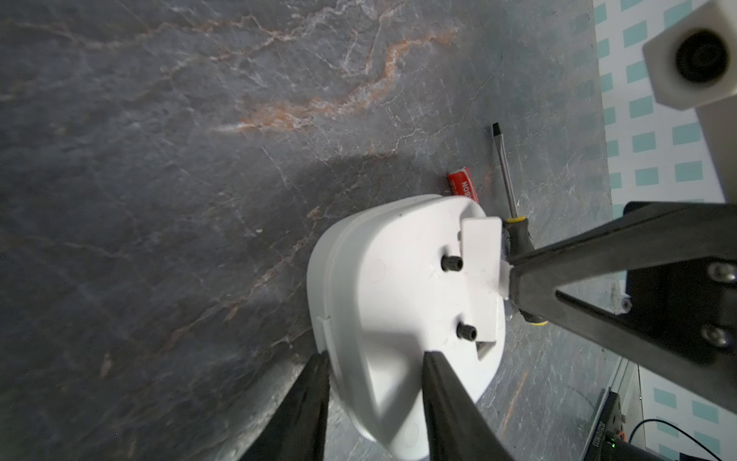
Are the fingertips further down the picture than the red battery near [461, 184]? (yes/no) Yes
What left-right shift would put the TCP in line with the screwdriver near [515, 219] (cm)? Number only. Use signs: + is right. 11.6
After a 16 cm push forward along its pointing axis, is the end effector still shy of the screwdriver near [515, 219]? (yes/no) No
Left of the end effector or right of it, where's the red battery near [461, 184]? right
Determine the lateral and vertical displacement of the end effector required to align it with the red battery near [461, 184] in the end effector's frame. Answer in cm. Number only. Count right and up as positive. (5.9, 3.3)
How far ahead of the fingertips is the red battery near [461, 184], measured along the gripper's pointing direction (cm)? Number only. 10.0
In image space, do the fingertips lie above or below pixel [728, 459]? Above
